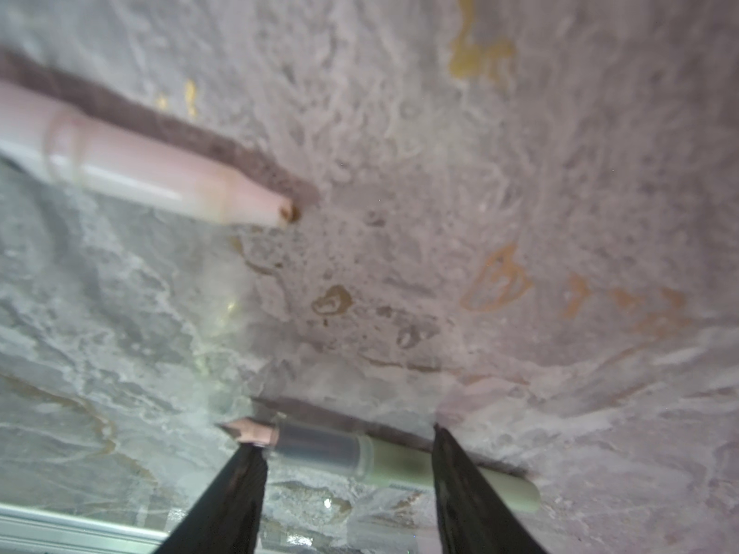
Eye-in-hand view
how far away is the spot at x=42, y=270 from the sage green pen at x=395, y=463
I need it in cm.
9.8
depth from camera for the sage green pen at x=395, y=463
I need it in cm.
9.7
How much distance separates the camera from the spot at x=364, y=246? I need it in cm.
5.8
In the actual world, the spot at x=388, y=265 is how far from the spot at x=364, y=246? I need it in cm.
0.6
